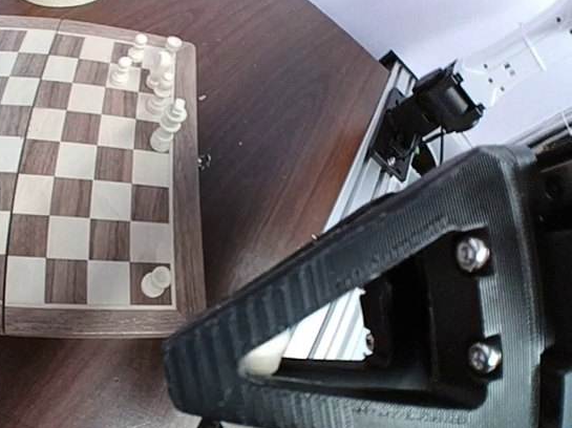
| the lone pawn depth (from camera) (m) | 0.235 |
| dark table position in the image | (268, 107) |
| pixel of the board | (90, 314) |
